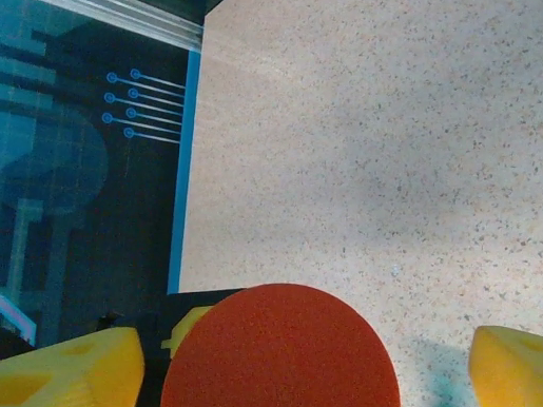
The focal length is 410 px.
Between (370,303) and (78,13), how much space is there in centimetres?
68.1

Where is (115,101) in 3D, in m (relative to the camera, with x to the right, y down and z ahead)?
(-0.276, -0.181, 0.746)

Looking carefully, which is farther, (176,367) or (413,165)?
(413,165)

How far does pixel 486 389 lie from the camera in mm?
85

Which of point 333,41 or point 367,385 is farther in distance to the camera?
point 333,41

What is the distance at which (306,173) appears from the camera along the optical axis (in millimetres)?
464

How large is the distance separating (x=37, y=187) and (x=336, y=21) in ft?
1.729

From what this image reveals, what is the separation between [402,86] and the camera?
363 mm

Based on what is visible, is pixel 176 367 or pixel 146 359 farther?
pixel 146 359

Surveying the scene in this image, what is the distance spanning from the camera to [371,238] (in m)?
0.375

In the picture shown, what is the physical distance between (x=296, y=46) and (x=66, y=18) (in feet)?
1.444

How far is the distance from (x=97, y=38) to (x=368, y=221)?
60.9cm

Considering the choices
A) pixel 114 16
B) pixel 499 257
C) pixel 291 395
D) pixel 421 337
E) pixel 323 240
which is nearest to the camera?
pixel 291 395

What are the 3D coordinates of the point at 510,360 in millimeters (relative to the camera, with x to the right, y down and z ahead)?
(45, 29, 75)

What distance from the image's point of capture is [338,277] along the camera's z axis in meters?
0.405

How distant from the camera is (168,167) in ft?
2.619

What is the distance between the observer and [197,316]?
0.537 feet

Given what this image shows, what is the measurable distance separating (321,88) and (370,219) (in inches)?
6.66

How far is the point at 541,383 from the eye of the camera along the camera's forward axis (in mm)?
66

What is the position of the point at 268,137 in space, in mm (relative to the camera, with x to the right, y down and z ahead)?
(-4, -86, 536)

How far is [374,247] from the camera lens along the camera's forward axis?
370 mm

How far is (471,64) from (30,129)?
64.7 centimetres

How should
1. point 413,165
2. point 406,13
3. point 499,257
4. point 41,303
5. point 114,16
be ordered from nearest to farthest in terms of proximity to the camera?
point 499,257 < point 413,165 < point 406,13 < point 41,303 < point 114,16
